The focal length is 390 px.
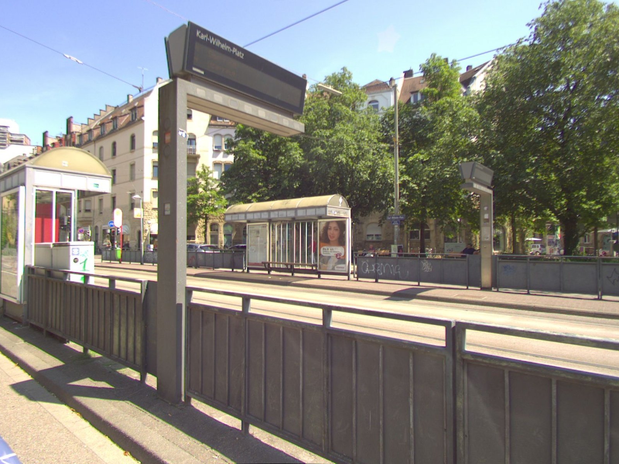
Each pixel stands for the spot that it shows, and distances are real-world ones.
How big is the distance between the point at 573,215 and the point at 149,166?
129 feet

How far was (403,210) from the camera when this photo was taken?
26.2 m

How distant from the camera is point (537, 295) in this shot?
9.93 meters

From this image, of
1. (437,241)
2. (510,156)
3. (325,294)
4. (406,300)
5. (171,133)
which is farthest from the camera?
(437,241)

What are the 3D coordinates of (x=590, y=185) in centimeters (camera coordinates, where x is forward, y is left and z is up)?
(1747, -1198, 196)

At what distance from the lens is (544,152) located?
705 inches

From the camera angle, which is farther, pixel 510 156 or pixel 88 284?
pixel 510 156

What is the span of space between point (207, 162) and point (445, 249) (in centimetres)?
2764

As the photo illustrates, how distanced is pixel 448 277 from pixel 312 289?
400 centimetres

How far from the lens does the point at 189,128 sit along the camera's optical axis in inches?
123

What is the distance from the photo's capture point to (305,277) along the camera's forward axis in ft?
48.9

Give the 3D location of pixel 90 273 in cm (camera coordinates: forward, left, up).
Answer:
(427, 252, -47)

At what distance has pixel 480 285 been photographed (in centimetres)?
1094

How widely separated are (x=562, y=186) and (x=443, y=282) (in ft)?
44.3

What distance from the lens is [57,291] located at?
5.00 m

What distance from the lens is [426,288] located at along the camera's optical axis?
11487 millimetres

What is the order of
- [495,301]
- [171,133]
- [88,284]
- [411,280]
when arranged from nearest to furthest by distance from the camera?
[171,133]
[88,284]
[495,301]
[411,280]

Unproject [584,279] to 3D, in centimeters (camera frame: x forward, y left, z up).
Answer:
(958, -645, -108)

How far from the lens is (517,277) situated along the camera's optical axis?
1040 cm

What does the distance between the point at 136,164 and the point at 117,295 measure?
3754 cm

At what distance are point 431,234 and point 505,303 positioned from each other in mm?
33378

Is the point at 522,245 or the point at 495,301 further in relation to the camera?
the point at 522,245

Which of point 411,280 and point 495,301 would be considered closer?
point 495,301
